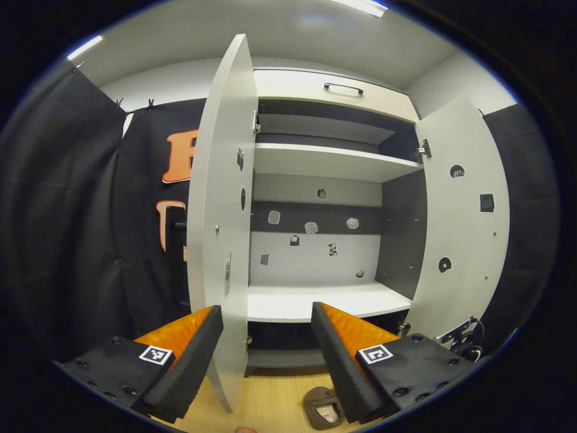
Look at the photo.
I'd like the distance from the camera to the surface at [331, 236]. 65.7cm
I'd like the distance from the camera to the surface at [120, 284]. 56.4cm
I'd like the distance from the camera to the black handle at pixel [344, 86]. 42.7cm
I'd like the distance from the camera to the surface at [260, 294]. 50.5cm
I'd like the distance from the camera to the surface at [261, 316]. 37.9cm
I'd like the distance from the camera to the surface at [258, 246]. 62.7cm
